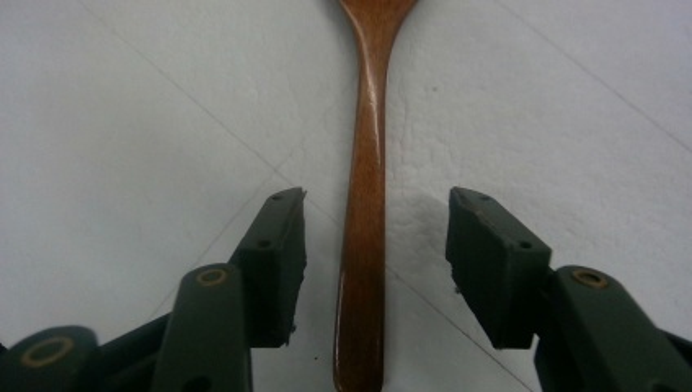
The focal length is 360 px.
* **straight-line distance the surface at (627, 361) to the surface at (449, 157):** 0.078 metres
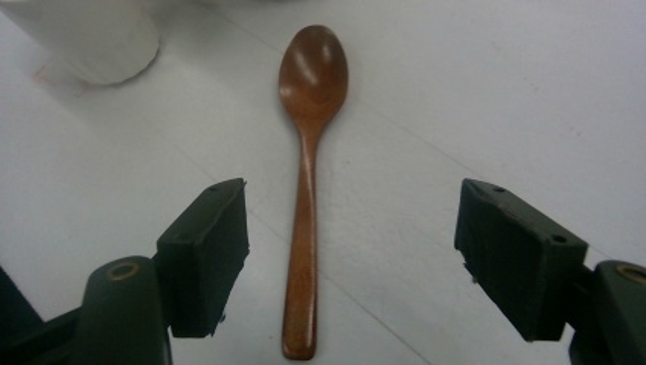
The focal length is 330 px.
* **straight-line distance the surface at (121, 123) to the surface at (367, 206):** 0.162 metres
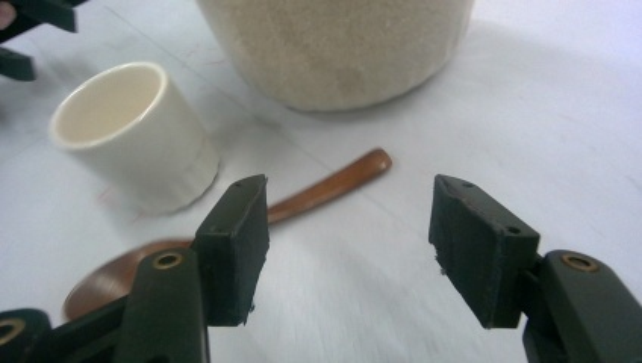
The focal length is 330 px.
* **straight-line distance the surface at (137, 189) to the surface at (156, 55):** 0.206 metres
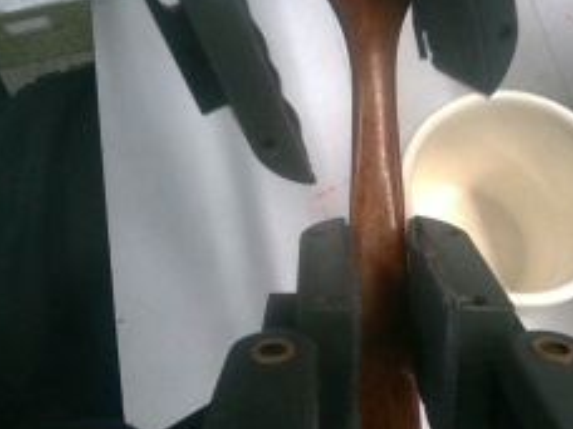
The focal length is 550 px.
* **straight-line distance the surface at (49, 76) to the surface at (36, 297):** 0.152 metres
